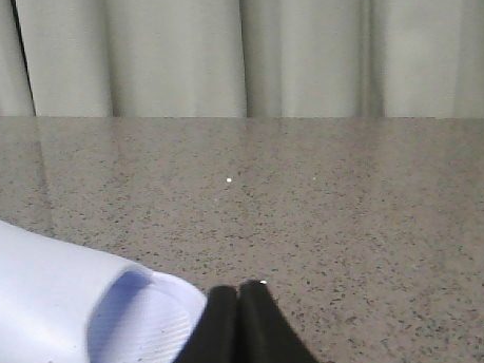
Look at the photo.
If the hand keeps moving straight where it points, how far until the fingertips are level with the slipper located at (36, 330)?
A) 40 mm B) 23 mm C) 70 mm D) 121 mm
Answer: C
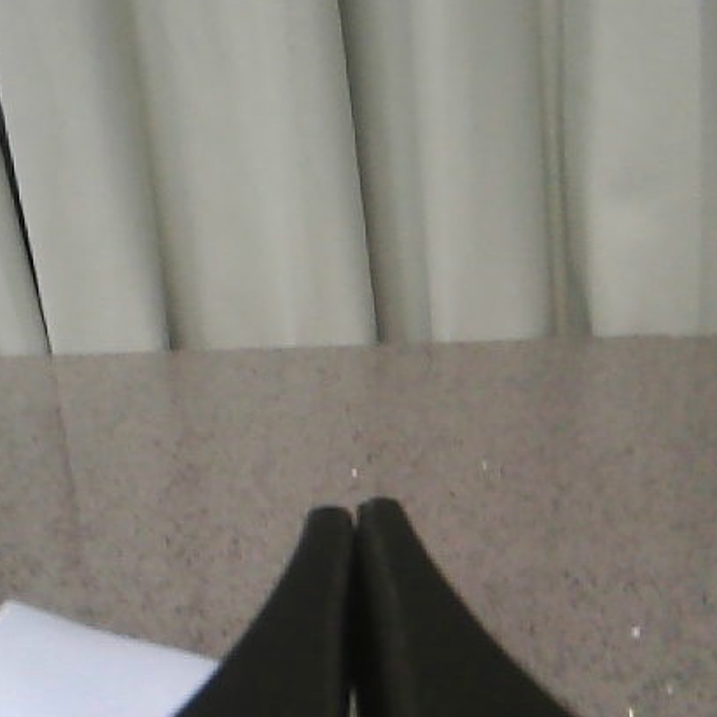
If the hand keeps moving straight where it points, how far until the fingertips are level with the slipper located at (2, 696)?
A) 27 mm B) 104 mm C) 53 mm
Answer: B
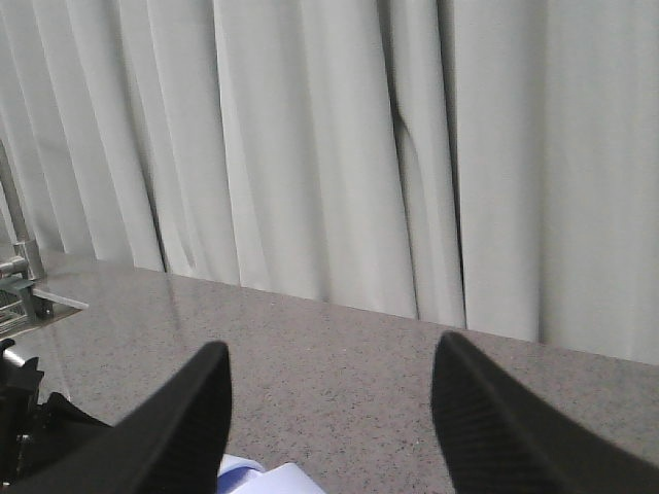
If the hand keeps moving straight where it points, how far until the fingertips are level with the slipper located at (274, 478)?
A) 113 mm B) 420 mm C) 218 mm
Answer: A
